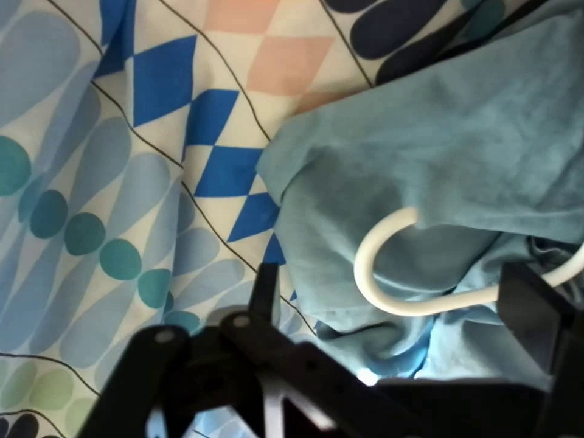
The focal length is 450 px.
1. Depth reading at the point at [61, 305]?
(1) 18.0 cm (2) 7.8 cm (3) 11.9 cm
1
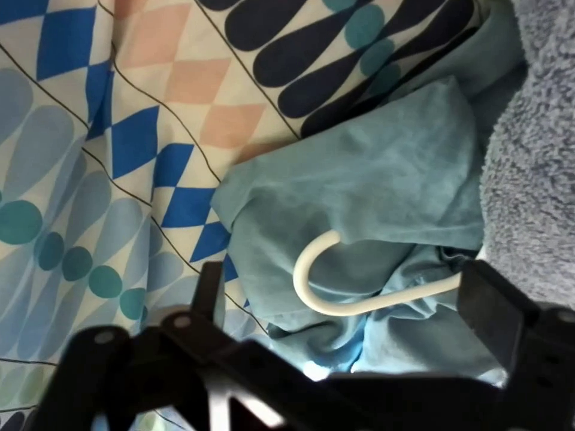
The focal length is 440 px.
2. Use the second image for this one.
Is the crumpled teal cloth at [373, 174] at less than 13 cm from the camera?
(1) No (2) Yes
1
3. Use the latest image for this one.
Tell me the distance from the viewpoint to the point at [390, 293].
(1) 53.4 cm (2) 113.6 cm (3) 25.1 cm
3
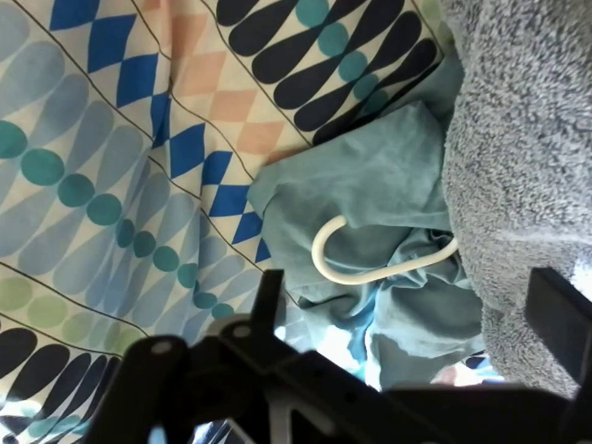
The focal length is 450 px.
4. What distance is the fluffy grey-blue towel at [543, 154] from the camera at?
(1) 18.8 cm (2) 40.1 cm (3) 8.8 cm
1
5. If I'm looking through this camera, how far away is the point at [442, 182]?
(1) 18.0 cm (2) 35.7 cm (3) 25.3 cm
3
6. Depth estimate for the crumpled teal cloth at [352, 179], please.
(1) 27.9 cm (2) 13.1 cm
1
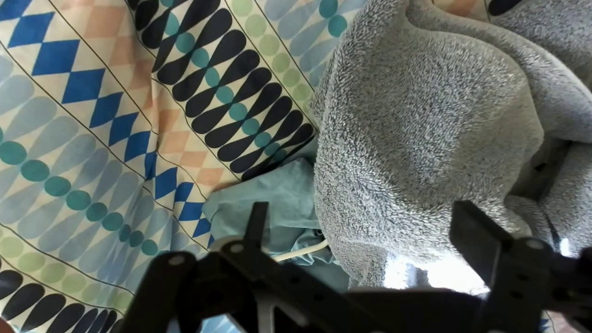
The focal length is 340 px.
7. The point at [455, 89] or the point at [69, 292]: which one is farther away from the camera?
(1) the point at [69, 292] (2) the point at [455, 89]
1
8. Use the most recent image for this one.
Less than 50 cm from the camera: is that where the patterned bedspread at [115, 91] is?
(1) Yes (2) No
1
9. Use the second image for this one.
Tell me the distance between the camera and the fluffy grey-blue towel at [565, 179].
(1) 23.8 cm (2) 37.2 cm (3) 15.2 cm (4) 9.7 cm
3
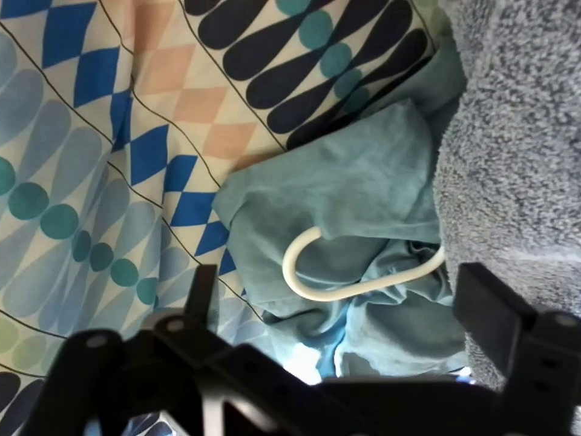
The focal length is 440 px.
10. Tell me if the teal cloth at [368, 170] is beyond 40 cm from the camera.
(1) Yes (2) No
2
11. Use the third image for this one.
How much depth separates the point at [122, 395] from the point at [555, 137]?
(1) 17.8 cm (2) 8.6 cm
2
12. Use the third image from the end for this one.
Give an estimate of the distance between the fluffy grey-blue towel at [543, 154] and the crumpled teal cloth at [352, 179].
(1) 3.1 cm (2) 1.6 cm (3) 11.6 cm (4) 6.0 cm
3
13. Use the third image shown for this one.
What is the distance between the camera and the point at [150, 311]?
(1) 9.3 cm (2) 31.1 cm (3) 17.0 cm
2
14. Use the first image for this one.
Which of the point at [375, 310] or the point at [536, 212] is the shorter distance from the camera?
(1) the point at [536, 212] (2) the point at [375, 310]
1
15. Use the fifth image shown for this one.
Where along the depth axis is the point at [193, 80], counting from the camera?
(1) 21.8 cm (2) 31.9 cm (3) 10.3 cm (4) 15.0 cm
1
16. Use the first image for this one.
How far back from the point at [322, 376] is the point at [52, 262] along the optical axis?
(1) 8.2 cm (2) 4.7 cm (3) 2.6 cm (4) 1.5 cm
1
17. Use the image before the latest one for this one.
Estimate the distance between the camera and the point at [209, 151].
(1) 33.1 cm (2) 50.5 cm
1
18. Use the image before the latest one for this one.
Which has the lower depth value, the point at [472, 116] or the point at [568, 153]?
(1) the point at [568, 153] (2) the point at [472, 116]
2
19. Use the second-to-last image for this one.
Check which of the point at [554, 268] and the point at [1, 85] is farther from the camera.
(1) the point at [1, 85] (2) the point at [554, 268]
1
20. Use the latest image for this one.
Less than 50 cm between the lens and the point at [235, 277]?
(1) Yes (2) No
1
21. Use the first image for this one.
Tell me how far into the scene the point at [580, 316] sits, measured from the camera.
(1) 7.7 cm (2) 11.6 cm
2
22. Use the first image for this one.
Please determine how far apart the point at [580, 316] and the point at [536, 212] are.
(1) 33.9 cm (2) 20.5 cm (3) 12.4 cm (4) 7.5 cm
4
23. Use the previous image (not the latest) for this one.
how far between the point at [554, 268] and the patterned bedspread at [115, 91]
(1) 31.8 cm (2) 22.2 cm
1
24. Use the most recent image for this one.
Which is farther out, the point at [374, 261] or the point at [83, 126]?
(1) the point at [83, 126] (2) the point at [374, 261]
2
